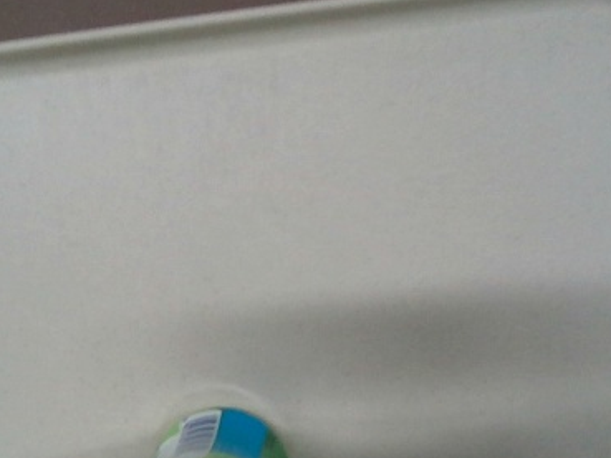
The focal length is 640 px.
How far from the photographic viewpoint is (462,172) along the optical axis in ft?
0.782

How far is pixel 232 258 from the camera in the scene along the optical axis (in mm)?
236

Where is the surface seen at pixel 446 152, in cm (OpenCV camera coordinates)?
(5.0, -2.7, 23.8)

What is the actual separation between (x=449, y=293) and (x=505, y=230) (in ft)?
0.100

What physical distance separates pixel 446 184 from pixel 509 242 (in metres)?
0.031

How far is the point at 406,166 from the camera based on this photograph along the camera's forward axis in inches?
9.35

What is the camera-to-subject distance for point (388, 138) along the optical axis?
0.778 ft

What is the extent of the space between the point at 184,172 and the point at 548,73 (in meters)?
0.136

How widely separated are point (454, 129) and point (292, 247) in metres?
0.072

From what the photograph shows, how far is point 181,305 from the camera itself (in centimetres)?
23.5

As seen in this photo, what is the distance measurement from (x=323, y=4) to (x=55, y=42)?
9.8 cm

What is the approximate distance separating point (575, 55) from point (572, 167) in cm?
4.0

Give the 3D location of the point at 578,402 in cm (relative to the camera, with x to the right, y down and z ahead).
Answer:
(10.1, 6.5, 24.1)

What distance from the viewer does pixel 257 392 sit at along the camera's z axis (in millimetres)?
237

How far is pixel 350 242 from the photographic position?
237mm

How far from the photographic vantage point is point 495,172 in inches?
9.40

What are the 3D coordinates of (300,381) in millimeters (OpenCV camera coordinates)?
(-2, 57, 237)

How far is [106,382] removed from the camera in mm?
235
